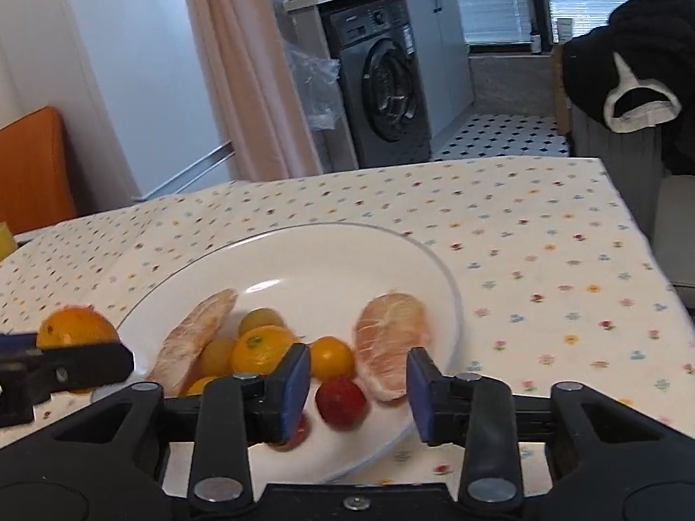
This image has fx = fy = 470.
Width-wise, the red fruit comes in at 23 mm.
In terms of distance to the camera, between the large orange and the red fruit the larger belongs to the red fruit.
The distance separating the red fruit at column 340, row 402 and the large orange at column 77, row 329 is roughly 123 mm.
